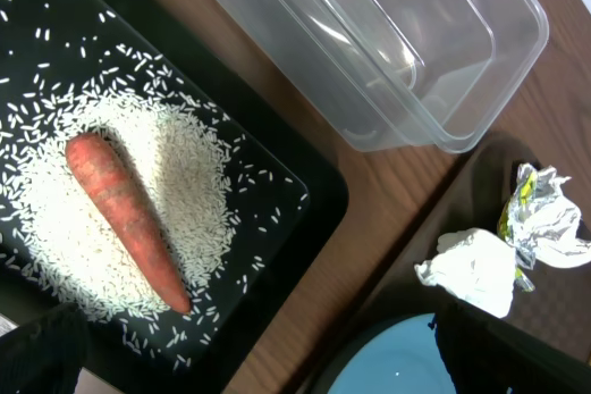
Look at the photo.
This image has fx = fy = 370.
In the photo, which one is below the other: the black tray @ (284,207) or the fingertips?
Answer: the fingertips
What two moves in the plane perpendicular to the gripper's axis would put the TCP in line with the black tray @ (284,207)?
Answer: right: 0.8 inches, down: 2.5 inches
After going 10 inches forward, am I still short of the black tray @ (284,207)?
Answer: no
